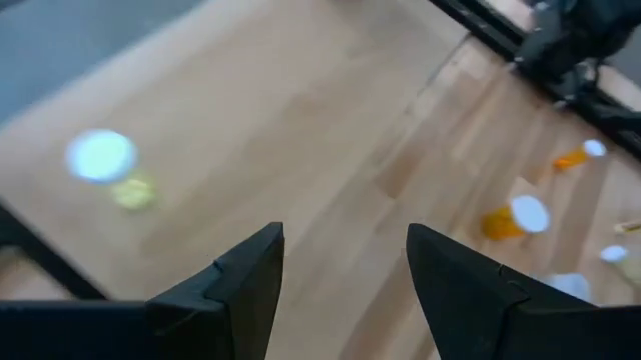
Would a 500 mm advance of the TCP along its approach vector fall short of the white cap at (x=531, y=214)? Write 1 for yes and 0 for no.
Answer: 0
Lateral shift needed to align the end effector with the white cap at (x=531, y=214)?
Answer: right by 239 mm
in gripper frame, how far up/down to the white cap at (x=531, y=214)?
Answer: down by 112 mm
